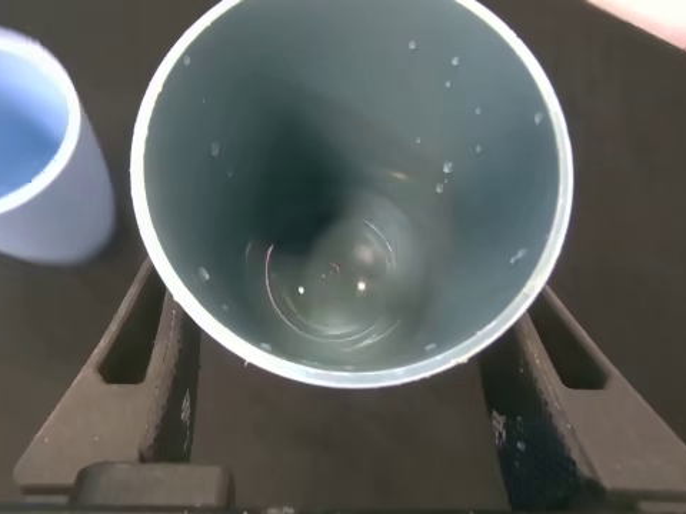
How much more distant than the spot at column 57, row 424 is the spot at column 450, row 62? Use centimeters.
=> 3.1 cm
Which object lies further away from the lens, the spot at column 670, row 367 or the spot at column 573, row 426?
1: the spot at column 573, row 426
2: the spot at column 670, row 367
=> 2
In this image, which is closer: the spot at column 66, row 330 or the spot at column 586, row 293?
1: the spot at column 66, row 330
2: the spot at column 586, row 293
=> 1
